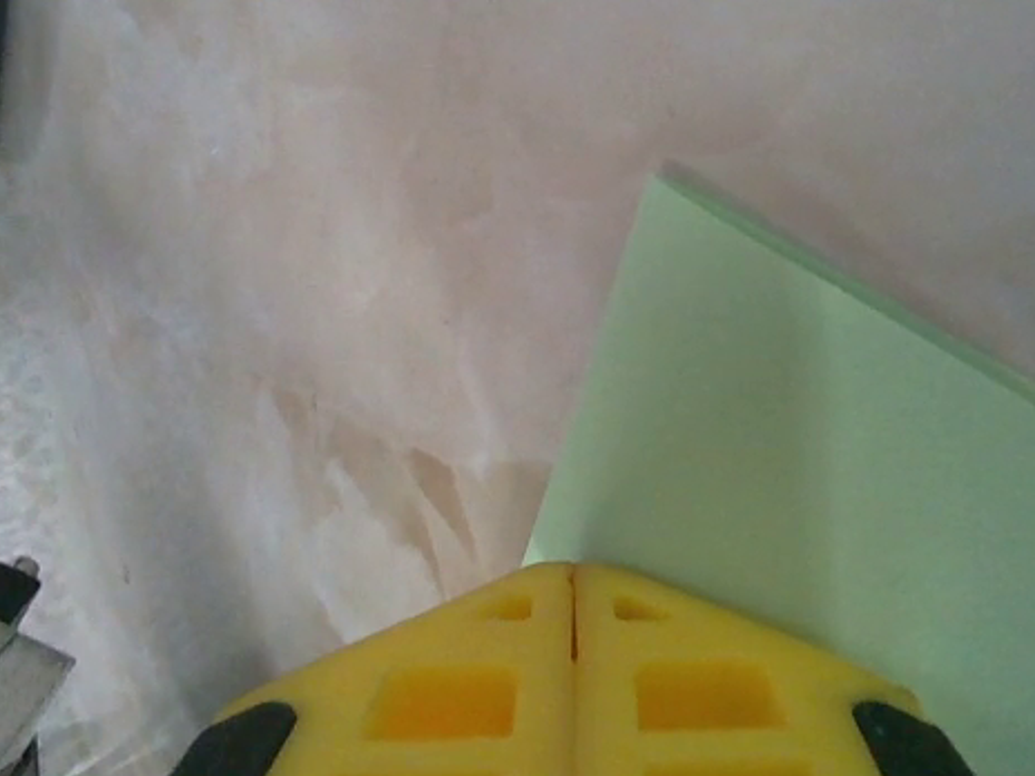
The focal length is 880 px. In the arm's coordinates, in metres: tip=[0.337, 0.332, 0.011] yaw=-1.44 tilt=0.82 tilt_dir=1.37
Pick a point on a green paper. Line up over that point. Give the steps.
Green paper: at (786, 449)
Where the gripper would land: (590, 600)
Gap right in the image: about 0.022 m
Gap up in the image: about 0.025 m
Image right, in the arm's axes = (cos(yaw), sin(yaw)) = (cos(-1.44), sin(-1.44)) = (0.130, -0.991)
Image up, in the arm's axes = (-sin(yaw), cos(yaw)) = (0.991, 0.130)
Move = gap right * image right + gap up * image up = 0.022 * (0.130, -0.991) + 0.025 * (0.991, 0.130) = (0.028, -0.019) m
New position = tip + move = (0.337, 0.332) + (0.028, -0.019) = (0.365, 0.313) m
Distance to move = sqrt(0.028^2 + (-0.019)^2) = 0.034 m
Lined up already (within 0.02 m)? 0.034 >= 0.02, so no
